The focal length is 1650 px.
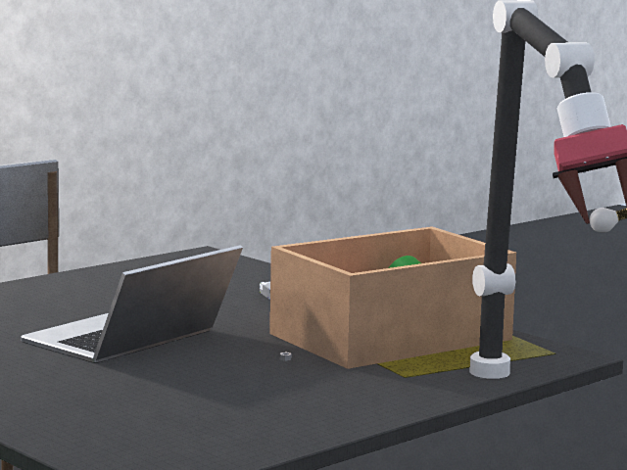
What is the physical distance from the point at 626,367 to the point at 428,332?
8.621 ft

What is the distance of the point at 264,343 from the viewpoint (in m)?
3.072

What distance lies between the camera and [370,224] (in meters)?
7.073

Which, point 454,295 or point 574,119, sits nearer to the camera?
point 574,119

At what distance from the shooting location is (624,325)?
19.688ft

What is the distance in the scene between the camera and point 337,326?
2931 mm

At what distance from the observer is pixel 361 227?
703.6 centimetres

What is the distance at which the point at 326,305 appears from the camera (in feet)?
9.690

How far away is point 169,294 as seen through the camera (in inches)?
116.95

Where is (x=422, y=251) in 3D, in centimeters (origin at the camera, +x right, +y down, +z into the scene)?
(21.8, 3.2, 328.0)

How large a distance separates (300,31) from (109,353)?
3.827 metres

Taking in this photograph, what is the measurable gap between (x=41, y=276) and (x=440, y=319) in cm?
97.0

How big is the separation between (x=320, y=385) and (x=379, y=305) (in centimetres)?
19.9

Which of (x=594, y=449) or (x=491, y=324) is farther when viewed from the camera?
(x=594, y=449)

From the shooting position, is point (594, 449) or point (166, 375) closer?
point (166, 375)

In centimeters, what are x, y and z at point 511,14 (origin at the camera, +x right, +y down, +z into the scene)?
(32.6, -36.3, 270.7)

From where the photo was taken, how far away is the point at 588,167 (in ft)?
8.138
